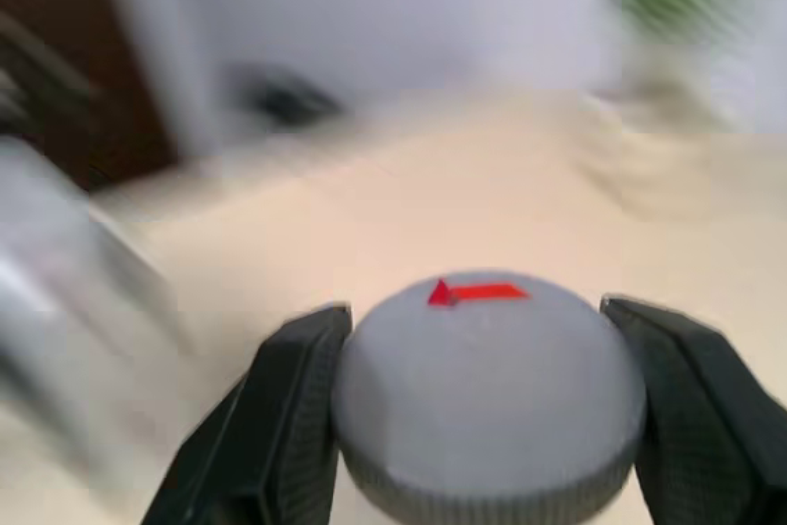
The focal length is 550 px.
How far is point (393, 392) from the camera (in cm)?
8.0
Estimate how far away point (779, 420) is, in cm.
6.2
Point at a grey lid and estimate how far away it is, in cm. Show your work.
Location: (487, 400)
Edges: (332, 407), (644, 407)
Span in pixels = 644 - 332 = 312 px
Real span: about 4.5 cm
Depth = focal length * real span / span in pixels = 550 * 4.5 / 312 = 7.9 cm
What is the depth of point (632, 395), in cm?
7.8
